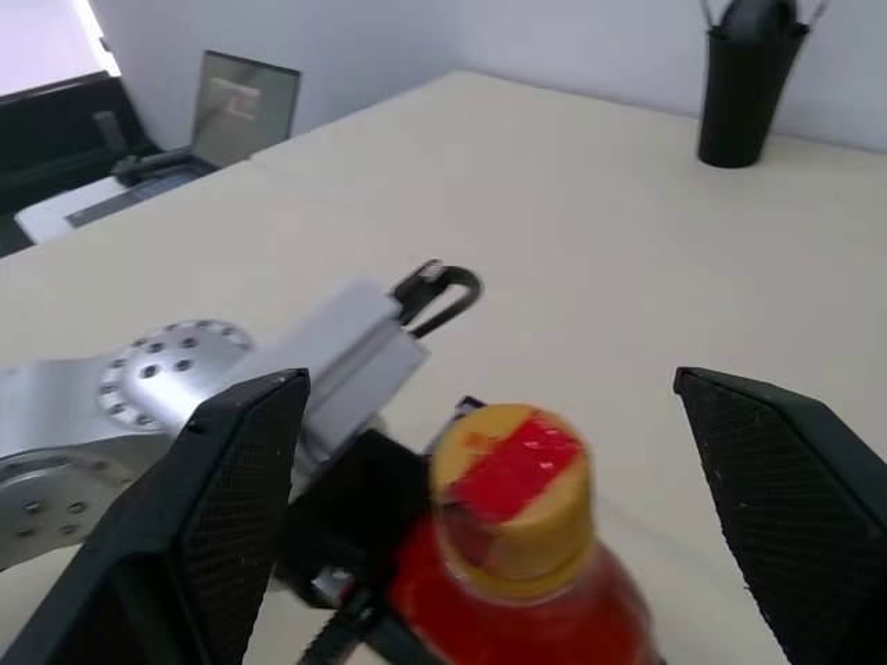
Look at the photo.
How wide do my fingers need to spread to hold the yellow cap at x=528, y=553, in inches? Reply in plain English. A gripper closing on the yellow cap at x=528, y=553 needs an opening of about 1.1 in.
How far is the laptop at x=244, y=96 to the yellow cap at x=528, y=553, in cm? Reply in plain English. The 3D distance between the laptop at x=244, y=96 and the yellow cap at x=528, y=553 comes to 105.1 cm.
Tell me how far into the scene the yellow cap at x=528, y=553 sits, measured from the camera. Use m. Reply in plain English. In this image, the depth of the yellow cap at x=528, y=553 is roughly 0.090 m.
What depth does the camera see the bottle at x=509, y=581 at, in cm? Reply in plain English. The distance from the camera to the bottle at x=509, y=581 is 9.3 cm.
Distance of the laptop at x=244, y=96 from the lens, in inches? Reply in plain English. The distance from the camera to the laptop at x=244, y=96 is 38.1 in.
